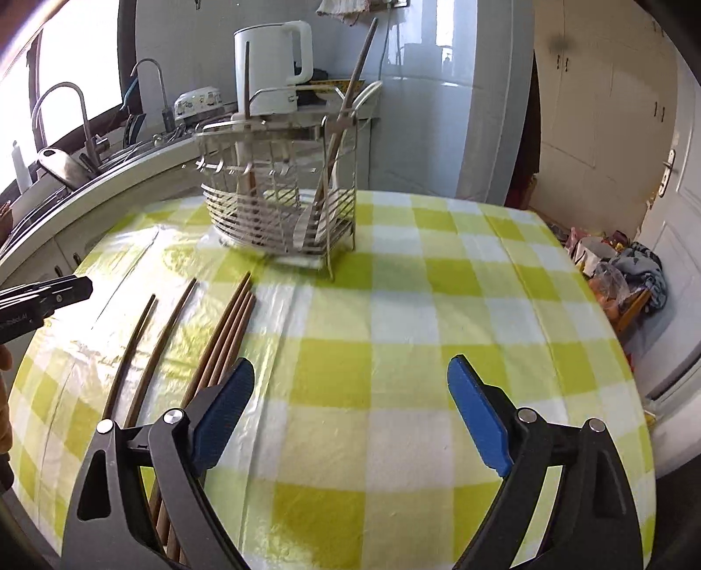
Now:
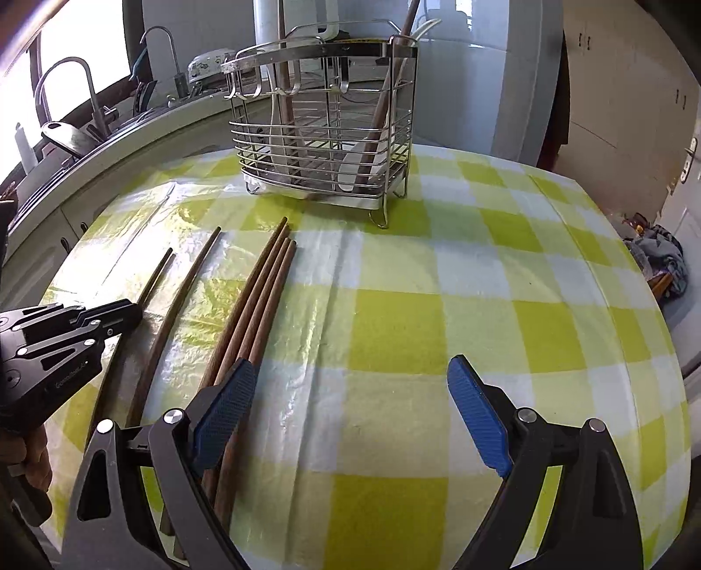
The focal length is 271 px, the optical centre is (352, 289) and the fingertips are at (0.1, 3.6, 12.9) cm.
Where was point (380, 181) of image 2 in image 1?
[322, 244]
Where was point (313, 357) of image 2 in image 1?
[263, 392]
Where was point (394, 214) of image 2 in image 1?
[341, 268]
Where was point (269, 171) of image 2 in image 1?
[235, 231]
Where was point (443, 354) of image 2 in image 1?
[368, 393]
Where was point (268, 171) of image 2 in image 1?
[234, 231]
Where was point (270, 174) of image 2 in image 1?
[236, 233]
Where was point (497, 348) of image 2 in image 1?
[420, 389]
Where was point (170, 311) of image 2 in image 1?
[155, 350]
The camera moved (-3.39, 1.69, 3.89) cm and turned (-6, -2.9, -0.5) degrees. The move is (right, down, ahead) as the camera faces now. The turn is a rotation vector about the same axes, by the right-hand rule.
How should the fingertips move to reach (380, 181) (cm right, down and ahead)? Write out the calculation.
In image 1: (322, 244)
Lens distortion: small
Without the rotation = (322, 244) rotated by (6, 2.9, 0.5) degrees = (336, 214)
Shift in x = 336 - 380 = -44 px
Pixels from centre = 336 - 352 = -16 px
Depth = (focal length * move right - pixels from centre * move ahead) / shift = (271 * (-3.39) - (-16) * 3.89) / (-44) = (-918.69 - (-62.24)) / (-44) = -856.45 / (-44) = 19.5 cm
Right of the camera: about 2.1 cm
Down from the camera: about -8.3 cm
Offset = (right, down, depth) - fingertips = (2.1, -8.3, 19.5) - (0.1, 3.6, 12.9) = (2.0, -11.9, 6.6) cm
Between the fingers? no
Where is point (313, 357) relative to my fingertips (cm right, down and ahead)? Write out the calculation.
In image 1: (263, 392)
Lens distortion: too large to triangulate
Depth: about 15.2 cm
Right of the camera = (x - centre x) * depth / focal length = (313 - 352) * 15.2 / 271 = -2.2 cm
Down from the camera = (y - centre y) * depth / focal length = (357 - 289) * 15.2 / 271 = 3.8 cm
Offset = (right, down, depth) - fingertips = (-2.2, 3.8, 15.2) - (0.1, 3.6, 12.9) = (-2.3, 0.2, 2.3) cm
Between the fingers? no
